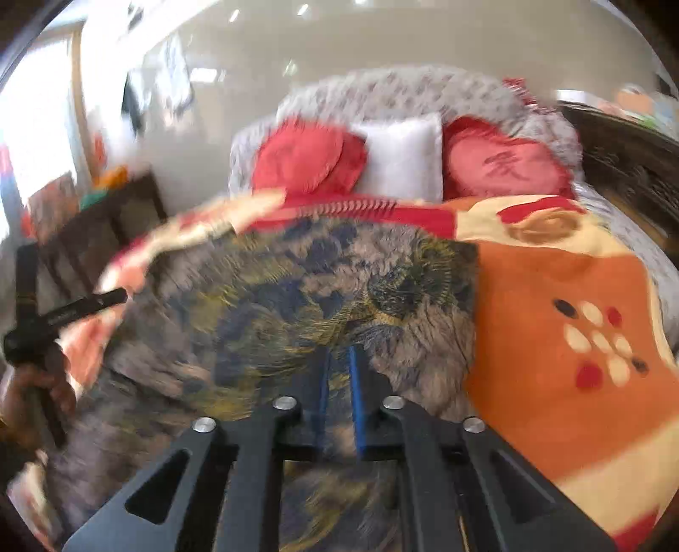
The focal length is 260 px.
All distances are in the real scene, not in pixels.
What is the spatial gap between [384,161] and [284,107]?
1.643ft

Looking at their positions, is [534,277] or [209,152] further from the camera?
[209,152]

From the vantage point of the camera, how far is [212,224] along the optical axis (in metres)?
0.450

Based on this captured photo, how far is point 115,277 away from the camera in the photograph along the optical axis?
44.9 cm

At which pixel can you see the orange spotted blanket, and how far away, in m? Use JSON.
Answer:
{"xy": [559, 322], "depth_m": 0.176}

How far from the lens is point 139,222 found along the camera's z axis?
150.0 cm

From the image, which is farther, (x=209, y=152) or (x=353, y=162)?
(x=209, y=152)

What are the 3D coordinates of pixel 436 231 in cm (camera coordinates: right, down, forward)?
(13.0, -7.2, 32.3)

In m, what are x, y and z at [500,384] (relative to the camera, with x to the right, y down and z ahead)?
(0.123, 0.075, 0.161)

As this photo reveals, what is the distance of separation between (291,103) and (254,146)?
21.8cm

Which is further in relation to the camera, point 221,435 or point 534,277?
point 534,277

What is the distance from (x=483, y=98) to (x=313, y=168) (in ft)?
2.024

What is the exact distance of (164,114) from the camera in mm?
1070

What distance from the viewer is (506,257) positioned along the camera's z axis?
0.255 m

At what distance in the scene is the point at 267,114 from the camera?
1.019 meters

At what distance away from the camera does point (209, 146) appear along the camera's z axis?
117.7cm

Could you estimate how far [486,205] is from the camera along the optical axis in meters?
0.425

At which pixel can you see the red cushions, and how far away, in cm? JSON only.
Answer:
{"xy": [306, 159], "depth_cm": 64.7}

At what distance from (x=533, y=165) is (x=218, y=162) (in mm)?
1452
